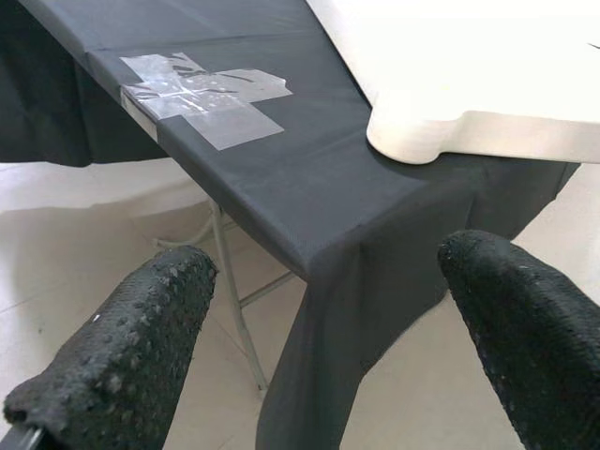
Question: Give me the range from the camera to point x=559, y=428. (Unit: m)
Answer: I'd estimate 0.062 m.

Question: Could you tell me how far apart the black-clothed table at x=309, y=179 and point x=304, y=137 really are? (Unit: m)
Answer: Best guess: 0.046 m.

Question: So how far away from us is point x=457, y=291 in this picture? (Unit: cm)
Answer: Point x=457, y=291 sits about 9.5 cm away.

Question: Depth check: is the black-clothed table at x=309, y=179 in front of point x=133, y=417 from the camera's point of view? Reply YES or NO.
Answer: NO

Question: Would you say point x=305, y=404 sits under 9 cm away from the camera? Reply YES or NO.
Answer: NO

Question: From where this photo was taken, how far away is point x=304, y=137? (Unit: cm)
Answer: The camera is 26.4 cm from point x=304, y=137.

